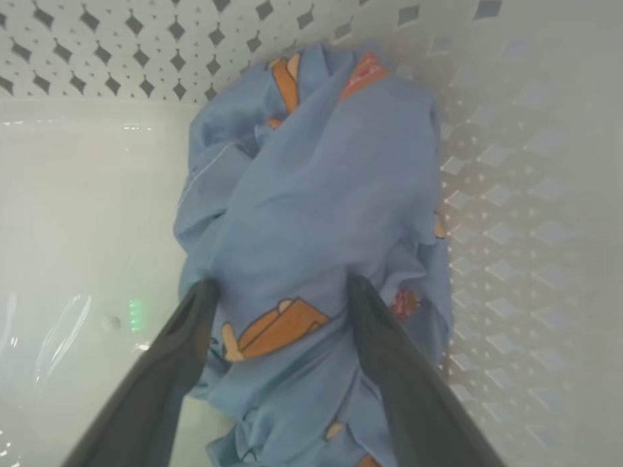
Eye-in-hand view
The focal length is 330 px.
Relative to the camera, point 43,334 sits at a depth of 11.8 cm.
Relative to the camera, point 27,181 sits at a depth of 11.3 cm.
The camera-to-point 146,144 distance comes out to 12.4 cm.
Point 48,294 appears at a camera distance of 11.8 cm.
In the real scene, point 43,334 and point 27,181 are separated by 5.9 cm, point to point.
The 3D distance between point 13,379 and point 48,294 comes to 3.5 cm.
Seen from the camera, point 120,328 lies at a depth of 12.8 cm.
